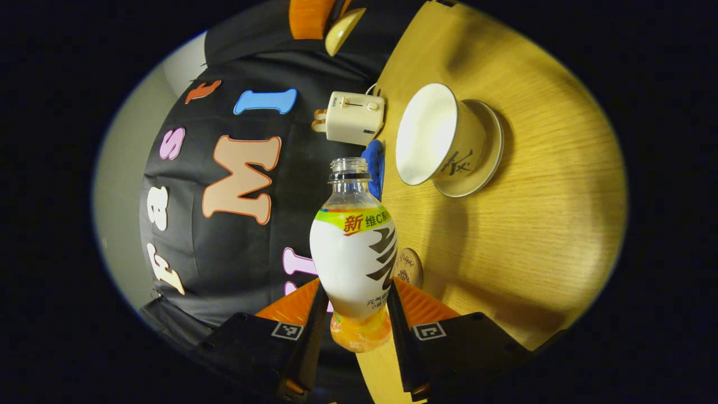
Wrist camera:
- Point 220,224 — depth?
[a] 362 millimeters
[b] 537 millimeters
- [b]
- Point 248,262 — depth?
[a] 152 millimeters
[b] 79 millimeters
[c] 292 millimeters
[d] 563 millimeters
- [d]
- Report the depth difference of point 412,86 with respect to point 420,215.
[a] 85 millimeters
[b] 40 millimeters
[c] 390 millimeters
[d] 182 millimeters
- [b]
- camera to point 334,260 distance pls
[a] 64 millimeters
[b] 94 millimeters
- [b]
